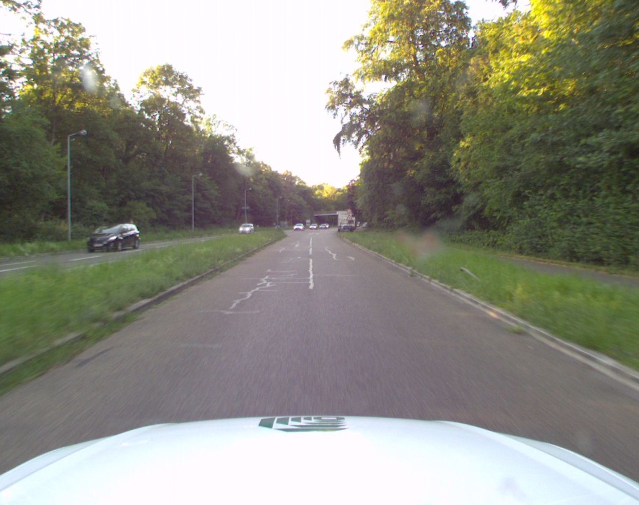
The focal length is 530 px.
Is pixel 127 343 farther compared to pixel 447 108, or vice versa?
pixel 447 108

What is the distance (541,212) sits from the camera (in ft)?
63.3

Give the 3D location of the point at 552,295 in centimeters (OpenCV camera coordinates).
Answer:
(360, 64, 845)

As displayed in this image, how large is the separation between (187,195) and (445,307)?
234 ft

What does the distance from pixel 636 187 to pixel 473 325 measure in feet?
27.4

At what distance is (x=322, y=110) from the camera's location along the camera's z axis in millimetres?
42088

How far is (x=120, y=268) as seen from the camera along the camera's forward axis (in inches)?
492

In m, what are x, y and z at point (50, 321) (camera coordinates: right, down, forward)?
(-3.49, 0.87, 6.69)

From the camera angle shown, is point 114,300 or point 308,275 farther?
point 308,275

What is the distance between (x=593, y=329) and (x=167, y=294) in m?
7.90

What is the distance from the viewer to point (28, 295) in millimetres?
7104

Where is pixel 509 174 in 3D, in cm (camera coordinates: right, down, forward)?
(753, -313, 2126)

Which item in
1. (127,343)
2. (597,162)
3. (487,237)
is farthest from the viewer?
(487,237)

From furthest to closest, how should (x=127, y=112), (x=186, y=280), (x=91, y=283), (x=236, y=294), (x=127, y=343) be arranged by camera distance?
(x=127, y=112) > (x=186, y=280) > (x=236, y=294) > (x=91, y=283) > (x=127, y=343)

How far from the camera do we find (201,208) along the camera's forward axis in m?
78.2

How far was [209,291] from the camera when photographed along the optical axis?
11.6 m

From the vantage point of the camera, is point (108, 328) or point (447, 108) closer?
point (108, 328)

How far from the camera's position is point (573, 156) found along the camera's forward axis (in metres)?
14.7

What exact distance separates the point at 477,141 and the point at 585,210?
10645 millimetres

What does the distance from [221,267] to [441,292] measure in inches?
311

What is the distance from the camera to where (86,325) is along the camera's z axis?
733 cm

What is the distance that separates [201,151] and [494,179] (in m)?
57.9

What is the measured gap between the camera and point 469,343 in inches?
270
